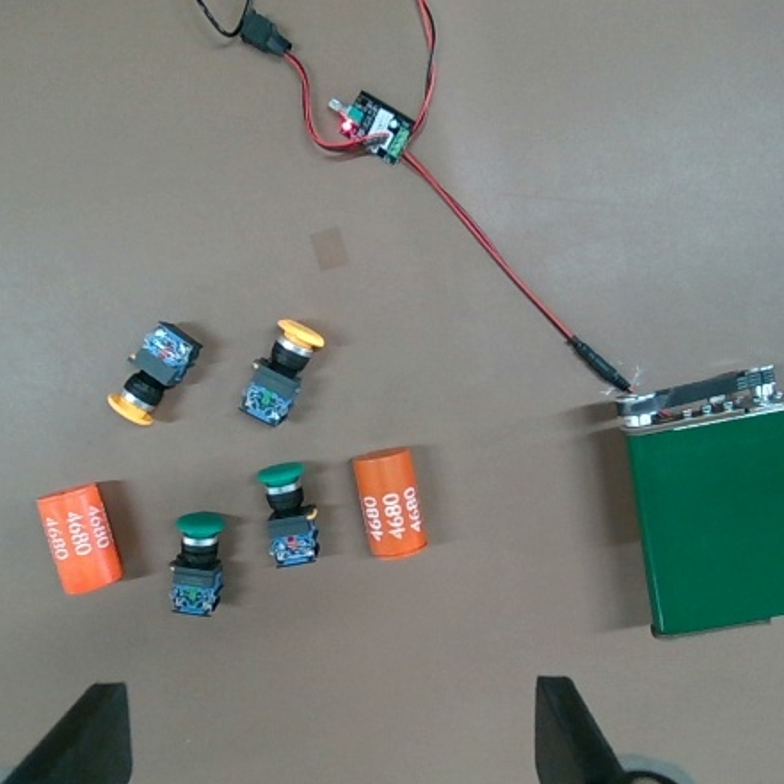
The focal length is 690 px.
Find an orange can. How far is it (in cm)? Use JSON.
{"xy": [73, 514], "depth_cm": 53.7}
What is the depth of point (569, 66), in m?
0.511
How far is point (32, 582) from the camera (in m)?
0.588
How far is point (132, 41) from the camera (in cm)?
52.2
